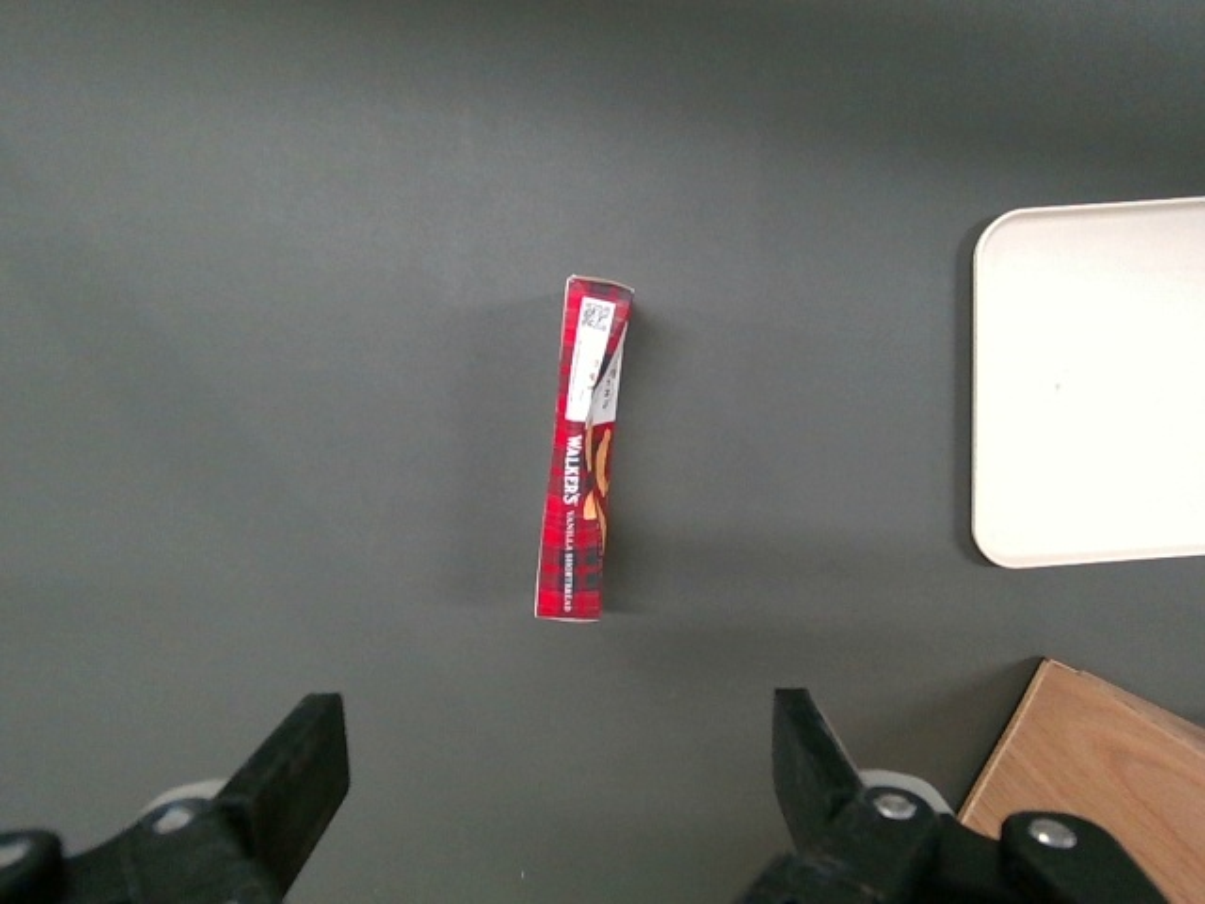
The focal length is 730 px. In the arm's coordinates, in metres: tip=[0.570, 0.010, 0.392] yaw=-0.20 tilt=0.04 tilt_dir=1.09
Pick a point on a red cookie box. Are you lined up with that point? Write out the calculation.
Red cookie box: at (590, 451)
Where the gripper would land: (579, 492)
Offset right in the image ≈ 0.006 m
Offset up in the image ≈ 0.024 m
Image right, in the arm's axes = (cos(yaw), sin(yaw)) = (cos(-0.20), sin(-0.20)) = (0.980, -0.199)
Image up, in the arm's axes = (-sin(yaw), cos(yaw)) = (0.199, 0.980)
Move = offset right · image right + offset up · image up = 0.006 · (0.980, -0.199) + 0.024 · (0.199, 0.980) = (0.011, 0.022) m
New position = tip + move = (0.570, 0.010) + (0.011, 0.022) = (0.581, 0.032) m
Length of the move = √(0.011² + 0.022²) = 0.025 m
Lined up (within 0.02 m)? 0.025 ≥ 0.02, so no
